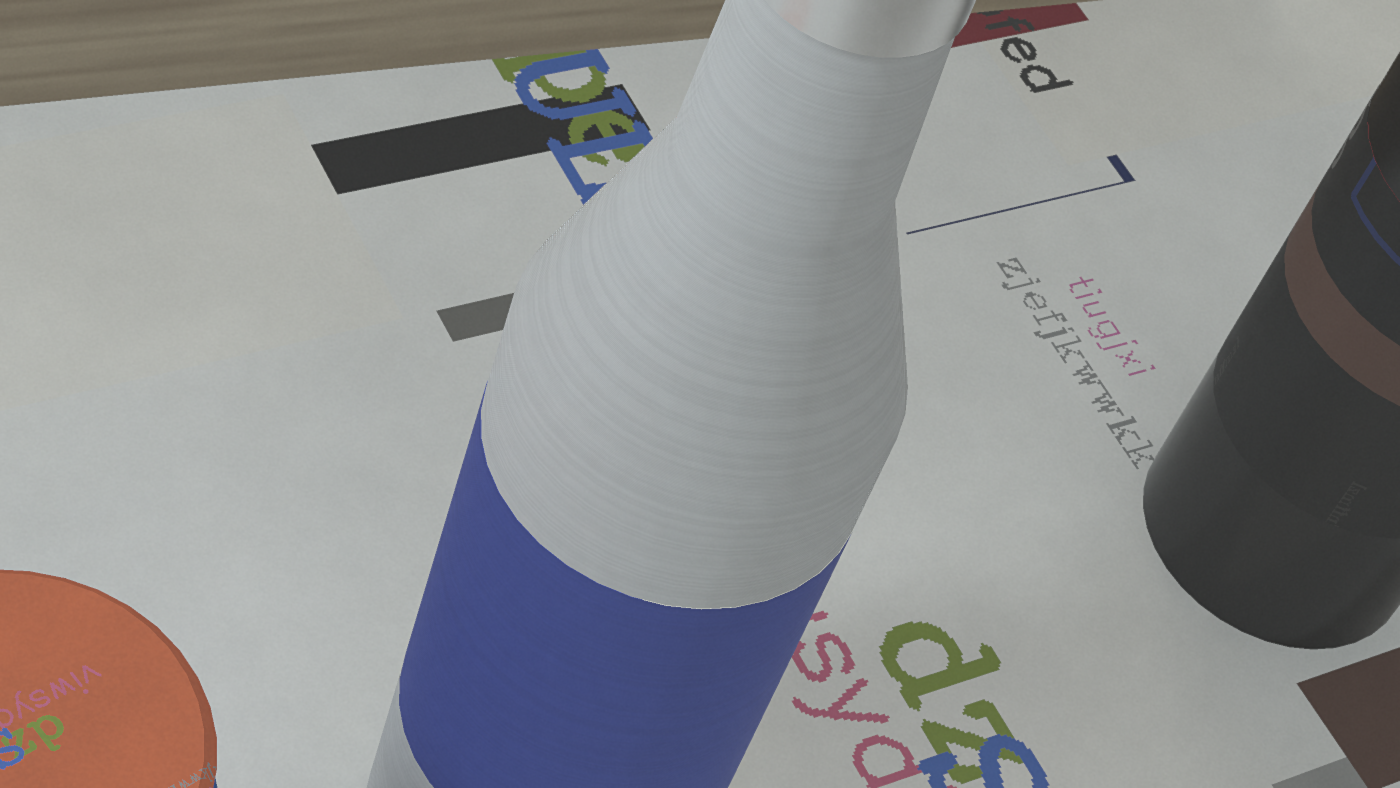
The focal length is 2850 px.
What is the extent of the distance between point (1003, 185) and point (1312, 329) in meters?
0.132

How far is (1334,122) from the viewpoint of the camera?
2.299 ft

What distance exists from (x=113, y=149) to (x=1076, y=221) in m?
0.218

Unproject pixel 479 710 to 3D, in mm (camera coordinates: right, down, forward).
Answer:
(-35, 50, 451)

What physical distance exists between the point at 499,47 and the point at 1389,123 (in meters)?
0.214

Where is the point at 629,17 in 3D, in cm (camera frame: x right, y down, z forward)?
(-1.6, -8.6, 64.8)

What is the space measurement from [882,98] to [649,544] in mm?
81

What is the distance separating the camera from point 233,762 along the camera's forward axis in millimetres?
514

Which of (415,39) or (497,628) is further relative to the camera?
(415,39)

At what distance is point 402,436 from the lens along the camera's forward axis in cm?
56.9

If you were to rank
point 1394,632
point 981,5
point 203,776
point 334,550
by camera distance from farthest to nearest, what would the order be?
point 981,5 → point 1394,632 → point 334,550 → point 203,776

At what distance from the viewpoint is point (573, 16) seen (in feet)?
2.103

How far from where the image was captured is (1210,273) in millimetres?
656

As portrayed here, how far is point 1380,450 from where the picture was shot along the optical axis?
0.543 metres

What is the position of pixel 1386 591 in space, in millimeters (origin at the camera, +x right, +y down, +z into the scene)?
(140, 40, 581)

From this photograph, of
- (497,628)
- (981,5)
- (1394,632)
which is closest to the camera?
(497,628)

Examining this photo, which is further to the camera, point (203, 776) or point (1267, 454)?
point (1267, 454)

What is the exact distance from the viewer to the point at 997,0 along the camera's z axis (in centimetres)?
69.3

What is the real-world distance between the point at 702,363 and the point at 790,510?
1.12 inches

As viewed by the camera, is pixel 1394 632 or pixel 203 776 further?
pixel 1394 632

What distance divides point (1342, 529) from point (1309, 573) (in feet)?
0.051

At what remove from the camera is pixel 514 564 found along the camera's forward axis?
0.424 metres

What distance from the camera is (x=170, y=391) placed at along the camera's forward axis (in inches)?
22.14
